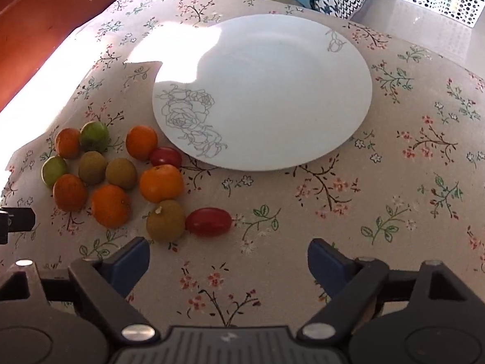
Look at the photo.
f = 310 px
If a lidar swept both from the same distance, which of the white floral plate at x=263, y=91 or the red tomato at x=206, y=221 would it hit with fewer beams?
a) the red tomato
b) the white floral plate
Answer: a
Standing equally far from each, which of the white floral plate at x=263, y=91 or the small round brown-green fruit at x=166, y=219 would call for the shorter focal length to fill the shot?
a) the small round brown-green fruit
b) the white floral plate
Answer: b
